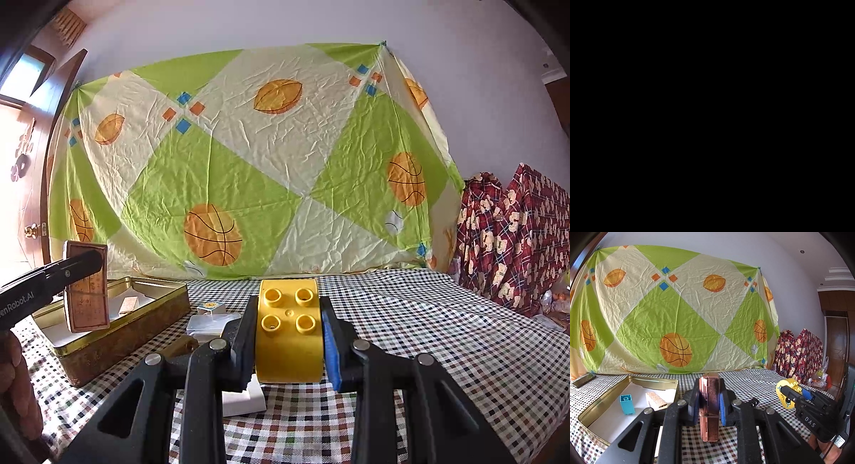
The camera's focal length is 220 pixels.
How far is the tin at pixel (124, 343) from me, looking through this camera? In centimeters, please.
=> Along the camera's viewing axis, the tin at pixel (124, 343) is 20.7 centimeters out.
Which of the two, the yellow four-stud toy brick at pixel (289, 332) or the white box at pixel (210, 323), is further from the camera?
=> Between the yellow four-stud toy brick at pixel (289, 332) and the white box at pixel (210, 323), the one lying at greater depth is the white box.
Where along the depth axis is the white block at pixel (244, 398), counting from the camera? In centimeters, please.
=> From the look of it, the white block at pixel (244, 398) is 14.7 centimeters from the camera.
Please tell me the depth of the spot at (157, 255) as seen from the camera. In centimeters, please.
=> From where the picture was taken, the spot at (157, 255) is about 54.8 centimeters away.
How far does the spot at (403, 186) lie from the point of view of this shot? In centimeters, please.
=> The spot at (403, 186) is at a depth of 54.0 centimeters.
